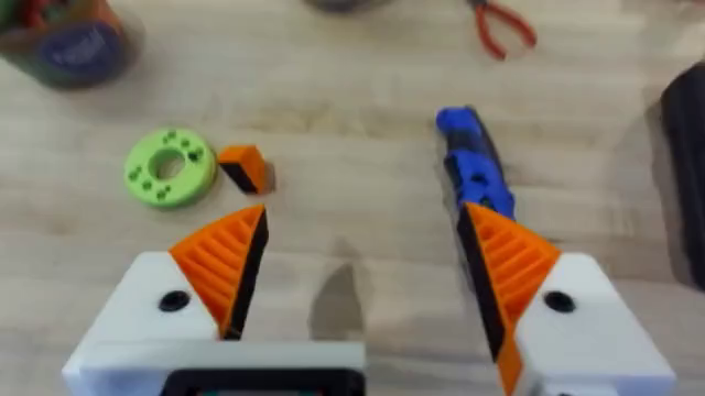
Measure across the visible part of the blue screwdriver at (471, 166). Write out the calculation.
Real size ≈ 5.0 cm
Opposite edges: (449, 175), (497, 157)
Size in pixels = √((497 − 449)² + (175 − 157)²) = 51 px
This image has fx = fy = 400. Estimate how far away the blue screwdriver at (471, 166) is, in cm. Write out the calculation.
Distance = focal length × real size / size in pixels = 400 × 5.0 / 51 = 39.2 cm
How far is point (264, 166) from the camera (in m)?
0.43
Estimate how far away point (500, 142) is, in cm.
44.5
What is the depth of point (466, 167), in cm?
39.5
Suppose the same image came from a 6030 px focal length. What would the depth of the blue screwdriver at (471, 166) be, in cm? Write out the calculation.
Distance = focal length × real size / size in pixels = 6030 × 5.0 / 51 = 591.2 cm
